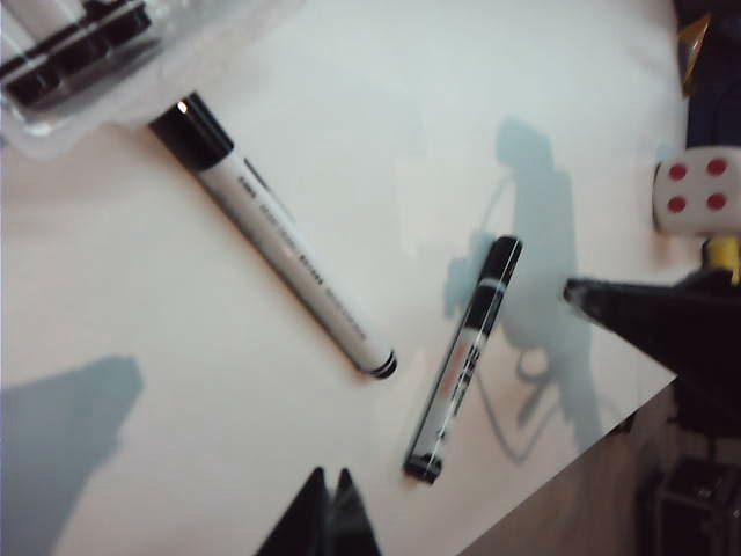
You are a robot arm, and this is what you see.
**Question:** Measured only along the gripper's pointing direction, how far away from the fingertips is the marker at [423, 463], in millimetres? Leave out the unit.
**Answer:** 108

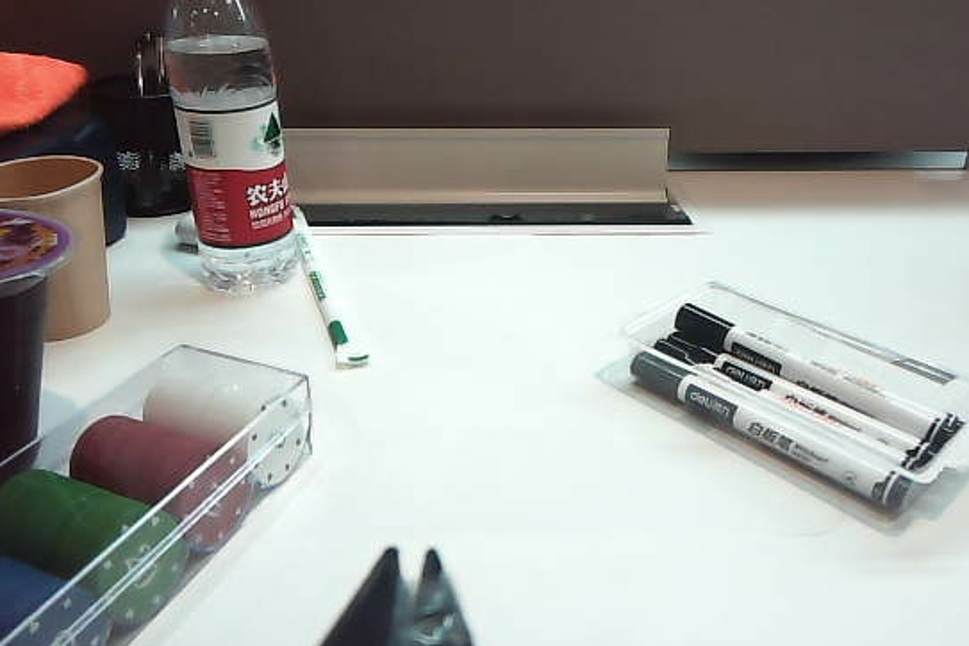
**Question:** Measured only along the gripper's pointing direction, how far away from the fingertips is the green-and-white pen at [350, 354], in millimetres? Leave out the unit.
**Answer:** 308

